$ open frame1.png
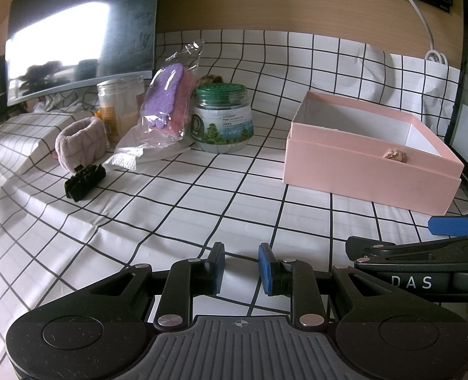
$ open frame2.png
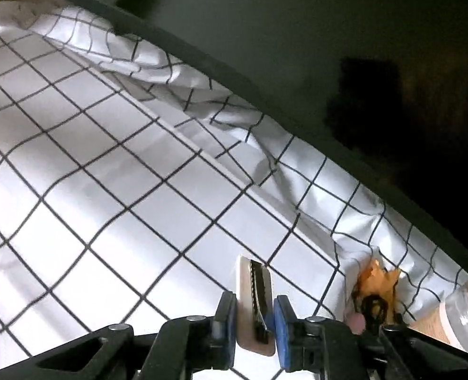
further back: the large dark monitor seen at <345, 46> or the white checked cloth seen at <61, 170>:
large dark monitor
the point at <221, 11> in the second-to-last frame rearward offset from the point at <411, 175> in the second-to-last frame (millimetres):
184
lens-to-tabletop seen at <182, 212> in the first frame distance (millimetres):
224
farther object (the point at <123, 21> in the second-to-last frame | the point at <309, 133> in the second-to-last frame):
point at <123, 21> in the second-to-last frame
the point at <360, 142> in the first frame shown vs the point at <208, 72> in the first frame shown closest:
point at <360, 142> in the first frame shown
